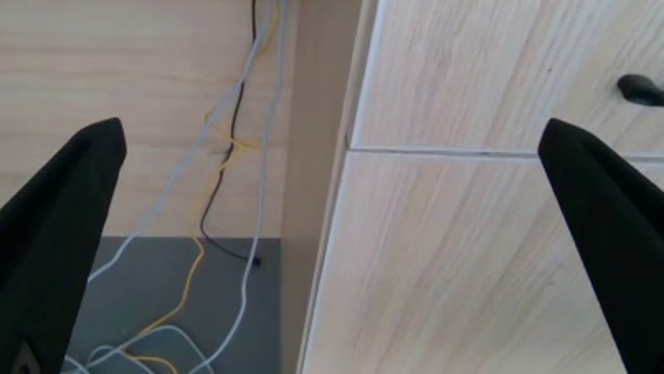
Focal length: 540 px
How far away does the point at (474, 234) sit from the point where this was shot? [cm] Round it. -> About 49 cm
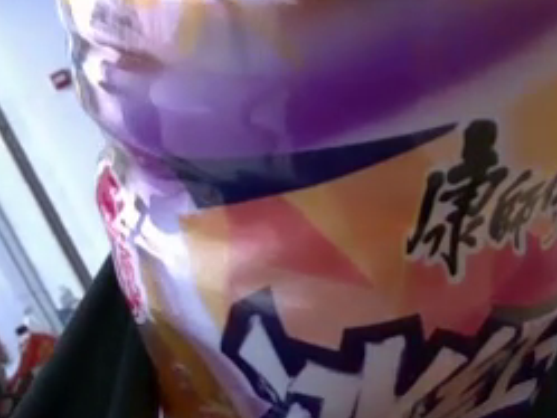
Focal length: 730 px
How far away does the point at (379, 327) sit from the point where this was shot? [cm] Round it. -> About 7 cm
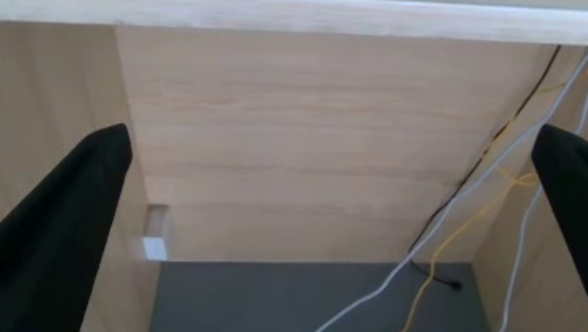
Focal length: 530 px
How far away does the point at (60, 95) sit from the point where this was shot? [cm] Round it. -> About 55 cm
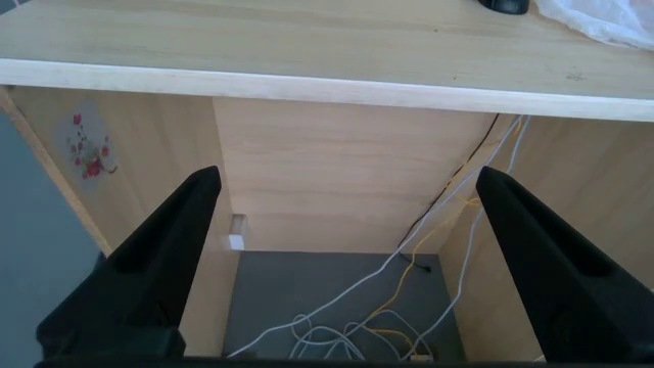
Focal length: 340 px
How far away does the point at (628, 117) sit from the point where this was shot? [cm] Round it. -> About 27 cm
